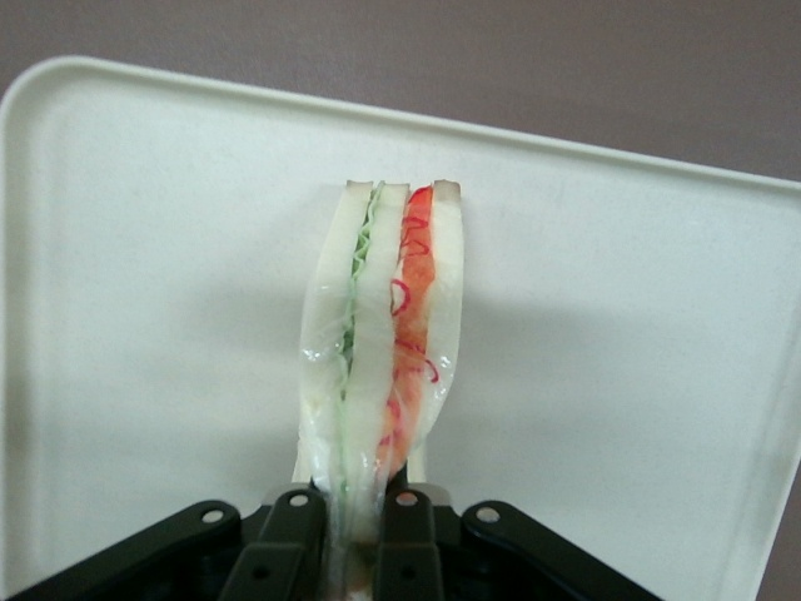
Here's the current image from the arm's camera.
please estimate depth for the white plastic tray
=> about 243 millimeters
